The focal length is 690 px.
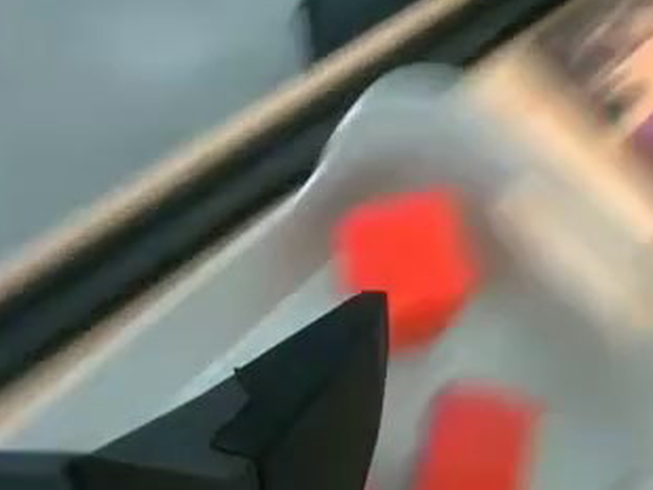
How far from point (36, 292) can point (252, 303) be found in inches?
3.18

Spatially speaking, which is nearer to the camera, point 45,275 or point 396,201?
point 396,201

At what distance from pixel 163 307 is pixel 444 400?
82 millimetres

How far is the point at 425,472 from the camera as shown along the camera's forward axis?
0.620 feet

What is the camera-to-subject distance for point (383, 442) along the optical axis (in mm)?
212

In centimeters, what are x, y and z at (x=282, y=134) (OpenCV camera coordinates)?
(-1.5, -4.1, 25.5)

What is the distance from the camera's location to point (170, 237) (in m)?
0.242

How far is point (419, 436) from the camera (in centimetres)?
21.4

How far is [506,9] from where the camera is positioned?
27.6 centimetres

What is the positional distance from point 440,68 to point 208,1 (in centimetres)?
109.2

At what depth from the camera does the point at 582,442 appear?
0.709ft

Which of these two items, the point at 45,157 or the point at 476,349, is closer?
the point at 476,349

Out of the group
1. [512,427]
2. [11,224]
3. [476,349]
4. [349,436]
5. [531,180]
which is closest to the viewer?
[349,436]

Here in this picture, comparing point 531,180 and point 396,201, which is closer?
point 396,201

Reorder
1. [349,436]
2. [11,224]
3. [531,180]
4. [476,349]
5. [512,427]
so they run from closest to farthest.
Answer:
1. [349,436]
2. [512,427]
3. [476,349]
4. [531,180]
5. [11,224]

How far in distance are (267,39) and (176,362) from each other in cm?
111.3

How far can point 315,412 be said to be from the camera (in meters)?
0.075

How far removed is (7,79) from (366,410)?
4.139 feet

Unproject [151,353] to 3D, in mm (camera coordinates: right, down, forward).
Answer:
(-45, 28, 196)

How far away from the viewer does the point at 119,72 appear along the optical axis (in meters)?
1.213

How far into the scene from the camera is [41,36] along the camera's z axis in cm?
124.1

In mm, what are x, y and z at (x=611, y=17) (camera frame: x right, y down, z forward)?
(125, -101, 280)

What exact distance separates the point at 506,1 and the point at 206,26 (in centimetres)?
104.4
